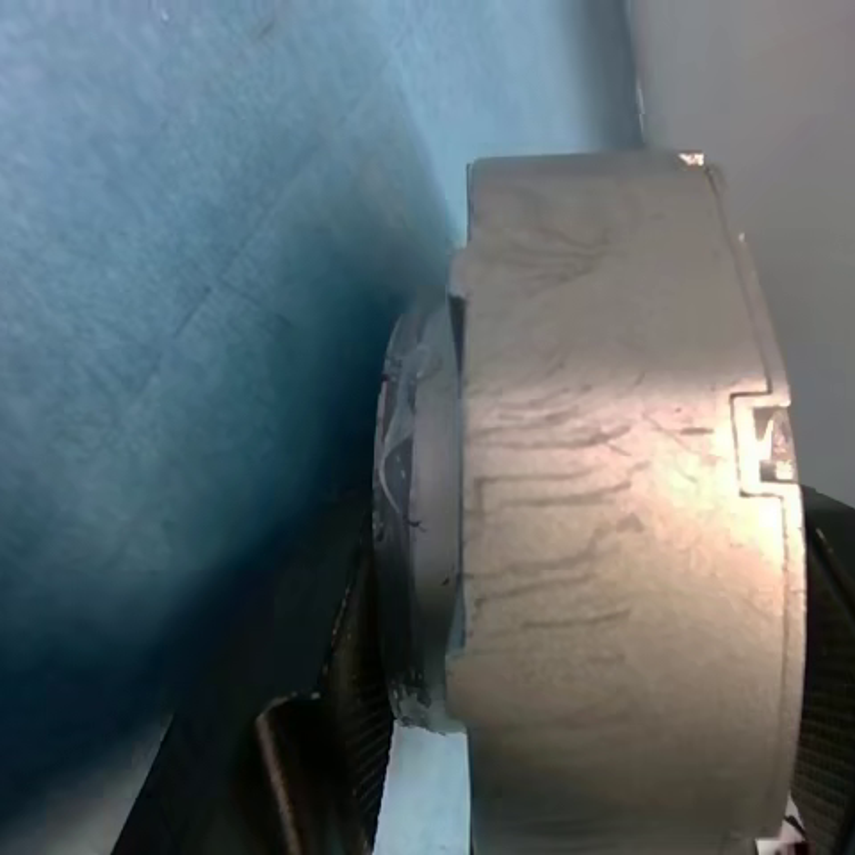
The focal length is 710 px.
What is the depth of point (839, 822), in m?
0.066
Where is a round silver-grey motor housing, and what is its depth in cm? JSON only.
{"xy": [618, 499], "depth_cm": 6.2}
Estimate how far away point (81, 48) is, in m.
0.070
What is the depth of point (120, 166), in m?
0.073
